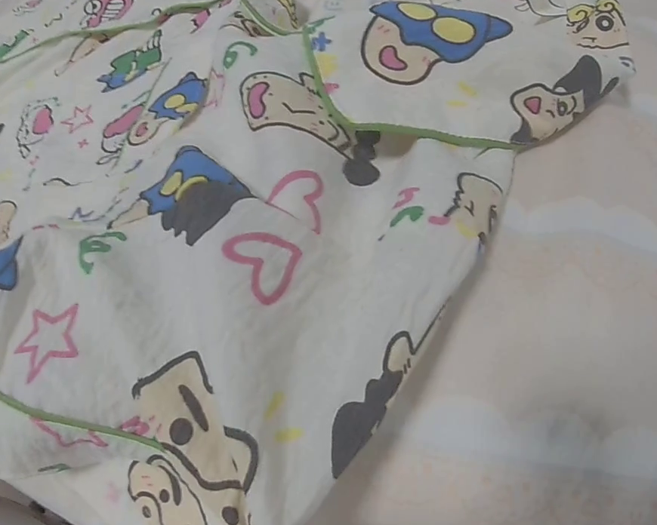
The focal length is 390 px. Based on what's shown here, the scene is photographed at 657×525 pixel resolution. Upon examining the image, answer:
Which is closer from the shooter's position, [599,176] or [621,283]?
[621,283]

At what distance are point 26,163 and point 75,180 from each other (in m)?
0.06

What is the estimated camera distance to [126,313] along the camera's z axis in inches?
3.96

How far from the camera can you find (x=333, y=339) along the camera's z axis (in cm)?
10.2

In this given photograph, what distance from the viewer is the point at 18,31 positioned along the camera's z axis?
0.29m

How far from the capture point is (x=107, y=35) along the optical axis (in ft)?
0.82

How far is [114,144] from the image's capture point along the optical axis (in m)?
0.19

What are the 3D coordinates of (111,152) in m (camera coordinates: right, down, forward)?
(-0.108, -0.061, 0.183)

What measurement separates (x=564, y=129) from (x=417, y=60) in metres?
0.06

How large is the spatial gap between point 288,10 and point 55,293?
18.7 cm

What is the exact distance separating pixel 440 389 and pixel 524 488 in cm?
3.8

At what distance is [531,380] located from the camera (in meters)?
0.11

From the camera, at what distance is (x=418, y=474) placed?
10.2cm

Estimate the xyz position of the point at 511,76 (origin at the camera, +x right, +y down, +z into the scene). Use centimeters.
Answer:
(7.1, -7.4, 14.6)

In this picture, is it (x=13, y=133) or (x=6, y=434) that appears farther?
(x=13, y=133)

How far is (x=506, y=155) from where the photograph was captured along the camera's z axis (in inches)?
5.70

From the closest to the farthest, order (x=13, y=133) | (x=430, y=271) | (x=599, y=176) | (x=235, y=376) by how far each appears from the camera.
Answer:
1. (x=235, y=376)
2. (x=430, y=271)
3. (x=599, y=176)
4. (x=13, y=133)

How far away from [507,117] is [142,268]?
140 mm

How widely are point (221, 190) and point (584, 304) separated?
0.12 m

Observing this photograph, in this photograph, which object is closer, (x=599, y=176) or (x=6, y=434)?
(x=6, y=434)

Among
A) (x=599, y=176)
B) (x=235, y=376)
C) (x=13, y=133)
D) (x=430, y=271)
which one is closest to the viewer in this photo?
(x=235, y=376)

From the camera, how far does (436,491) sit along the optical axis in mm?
100

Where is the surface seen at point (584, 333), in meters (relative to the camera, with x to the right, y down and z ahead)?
(0.082, 0.018, 0.114)
